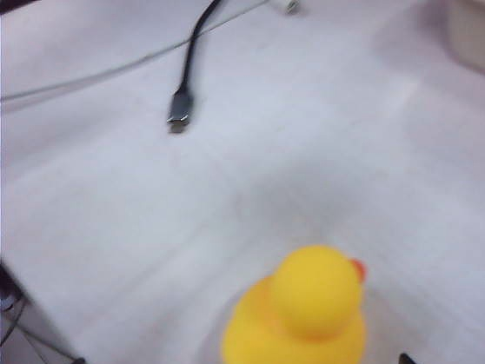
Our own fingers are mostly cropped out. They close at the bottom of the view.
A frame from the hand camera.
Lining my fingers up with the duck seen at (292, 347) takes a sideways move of 11 mm right.
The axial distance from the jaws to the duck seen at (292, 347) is 16 mm.
